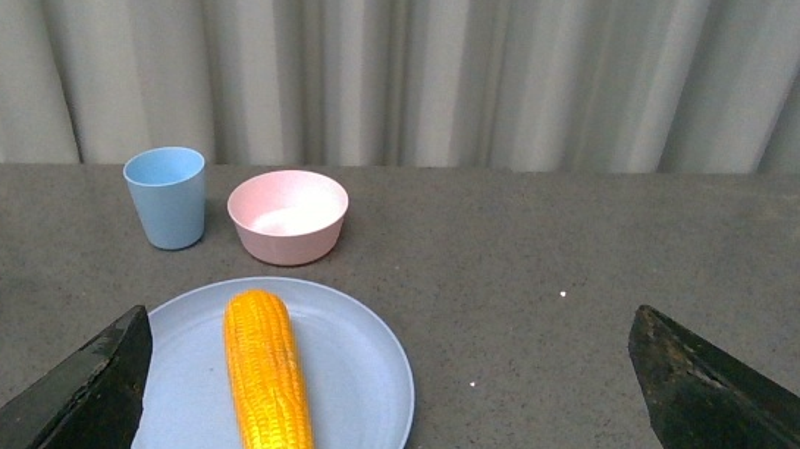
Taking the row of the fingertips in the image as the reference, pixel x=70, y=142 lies above it.
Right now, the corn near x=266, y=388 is 11.8 inches from the gripper tips.
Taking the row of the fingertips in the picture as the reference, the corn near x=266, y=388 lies below it.
